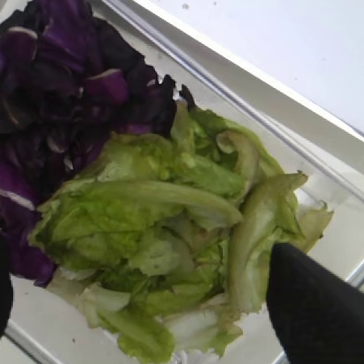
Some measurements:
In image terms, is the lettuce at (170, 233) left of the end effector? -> no
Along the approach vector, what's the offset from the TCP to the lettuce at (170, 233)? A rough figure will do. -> Ignoring sideways offset, the lettuce at (170, 233) is ahead of the fingertips along the approach axis by 6 centimeters.
